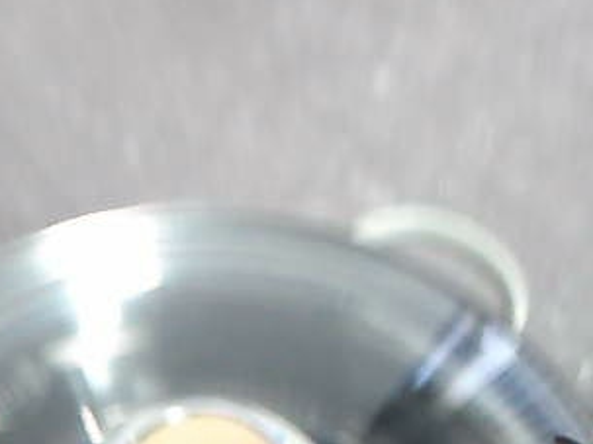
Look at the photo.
Input: Depth of pixel <143, 161> from the viewer? Roughly is fine.
Output: Approximately 50 centimetres.
Input: How far does pixel <511, 376> lie from the point of view of this shot? Roughly is fine.
Output: Approximately 28 centimetres.
Input: Am I right that pixel <112, 360> is closer to the camera than pixel <98, 10>, or not?
Output: Yes.
Input: From where this photo was taken, how far away is pixel <574, 63>? Roughly is fine.
Output: Approximately 57 centimetres.
Input: Depth of pixel <331, 435> from the viewer? Roughly is fine.
Output: Approximately 33 centimetres.
Input: Depth of pixel <91, 304> from the viewer? Roughly is fine.
Output: Approximately 29 centimetres.
Input: Between pixel <91, 304> and pixel <98, 10>, how far is it? Roughly is fine.
Output: Approximately 34 centimetres.
